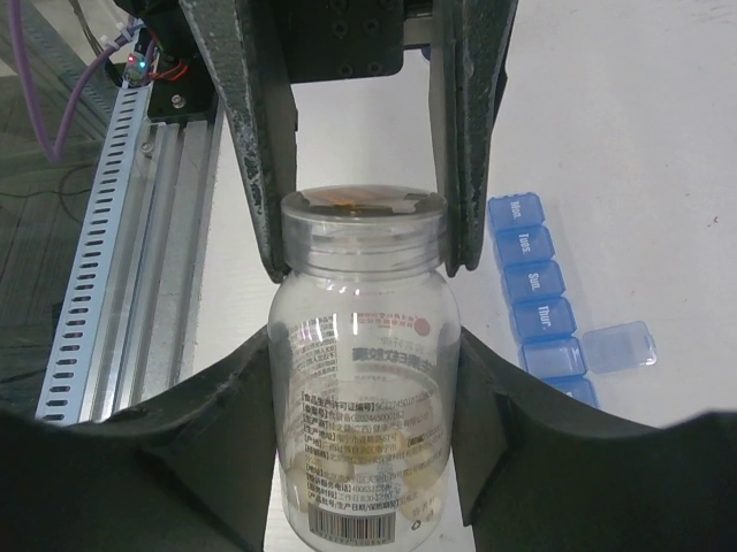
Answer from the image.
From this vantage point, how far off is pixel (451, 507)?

Around 29.0 centimeters.

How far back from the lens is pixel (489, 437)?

Somewhere near 9.2 centimeters.

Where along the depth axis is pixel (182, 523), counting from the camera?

Looks like 6.8 centimeters.

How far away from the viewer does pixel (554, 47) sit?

Estimated at 42.4 centimeters.

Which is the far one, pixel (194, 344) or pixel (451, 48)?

The farther one is pixel (194, 344).

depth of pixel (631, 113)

Roughly 38.6 centimeters.

